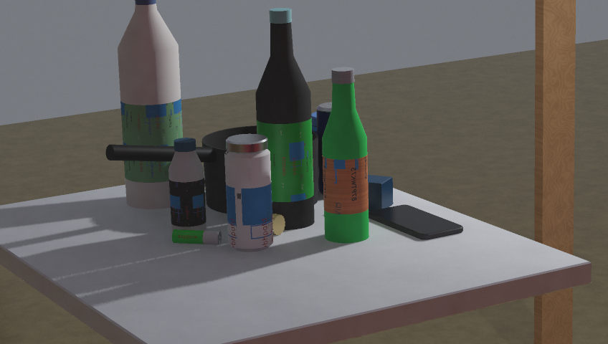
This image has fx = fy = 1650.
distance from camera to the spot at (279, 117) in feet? 7
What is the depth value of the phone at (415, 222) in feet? 7
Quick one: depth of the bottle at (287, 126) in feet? 7
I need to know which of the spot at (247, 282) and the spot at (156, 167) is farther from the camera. spot at (156, 167)
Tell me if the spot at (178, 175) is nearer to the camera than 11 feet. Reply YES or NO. YES
